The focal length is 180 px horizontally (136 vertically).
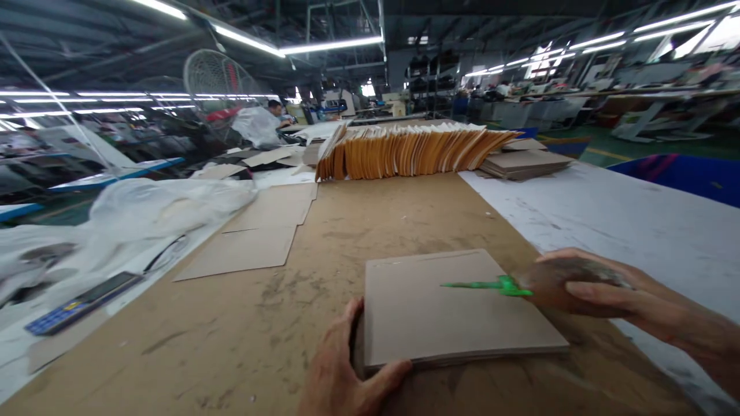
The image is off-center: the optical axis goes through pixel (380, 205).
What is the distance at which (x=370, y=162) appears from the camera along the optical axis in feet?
2.15

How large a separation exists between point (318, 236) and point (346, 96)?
13.934 feet

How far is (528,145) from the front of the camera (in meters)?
0.75

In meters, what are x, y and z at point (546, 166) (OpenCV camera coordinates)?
(0.522, -0.162, 0.568)

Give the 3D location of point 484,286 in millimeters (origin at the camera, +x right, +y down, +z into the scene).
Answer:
(115, 120, 201)

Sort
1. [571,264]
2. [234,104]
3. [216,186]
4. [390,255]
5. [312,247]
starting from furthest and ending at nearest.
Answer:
[234,104]
[216,186]
[312,247]
[390,255]
[571,264]

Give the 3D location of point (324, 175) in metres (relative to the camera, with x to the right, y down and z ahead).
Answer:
(-0.223, -0.159, 0.717)

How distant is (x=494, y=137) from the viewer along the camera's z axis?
591mm

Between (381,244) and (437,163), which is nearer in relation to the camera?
(381,244)

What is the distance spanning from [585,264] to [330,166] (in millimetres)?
694

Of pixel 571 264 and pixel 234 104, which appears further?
pixel 234 104

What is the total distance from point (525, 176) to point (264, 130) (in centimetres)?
141.2

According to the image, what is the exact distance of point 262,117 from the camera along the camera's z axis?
1115mm

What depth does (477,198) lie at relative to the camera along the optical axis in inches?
20.62

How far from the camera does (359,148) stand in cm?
61.5

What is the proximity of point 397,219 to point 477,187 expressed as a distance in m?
0.32

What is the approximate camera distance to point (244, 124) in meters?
1.07

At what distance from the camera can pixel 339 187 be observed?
67.9 centimetres

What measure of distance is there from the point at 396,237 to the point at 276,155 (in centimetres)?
101.2

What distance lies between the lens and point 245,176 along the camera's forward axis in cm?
85.0

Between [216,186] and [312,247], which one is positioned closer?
[312,247]

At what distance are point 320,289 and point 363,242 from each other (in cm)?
14.3

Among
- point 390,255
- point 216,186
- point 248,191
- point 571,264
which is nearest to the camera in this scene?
point 571,264
